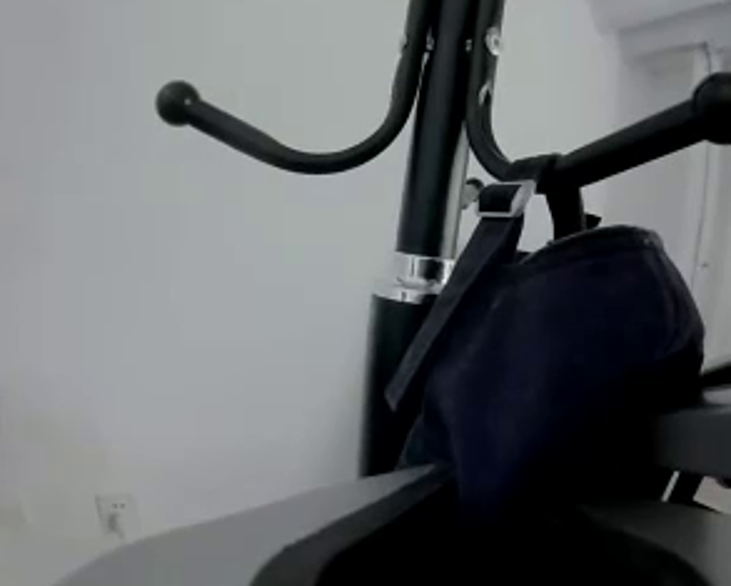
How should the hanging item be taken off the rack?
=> Lift its strap up and over the rounded end of the hook, rather than pulling straight down, so the stand doesn't tip.
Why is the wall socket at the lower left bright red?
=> The wall socket isn't red; it is a pale, whitish colour like the wall around it.
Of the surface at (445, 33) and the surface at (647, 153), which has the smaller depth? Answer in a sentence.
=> The surface at (445, 33) and the surface at (647, 153) differ in depth, and the closer of them is the surface at (647, 153).
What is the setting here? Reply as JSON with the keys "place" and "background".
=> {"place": "indoors", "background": "plain pale wall"}
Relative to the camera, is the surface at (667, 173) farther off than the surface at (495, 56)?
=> yes
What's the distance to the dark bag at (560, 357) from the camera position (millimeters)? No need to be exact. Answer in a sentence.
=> From where the picture was taken, the dark bag at (560, 357) is about 87 millimeters away.
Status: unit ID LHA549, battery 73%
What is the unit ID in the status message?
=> LHA549
